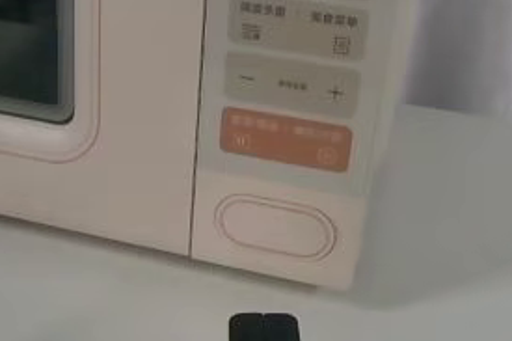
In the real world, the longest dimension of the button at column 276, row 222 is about 5.7 centimeters.
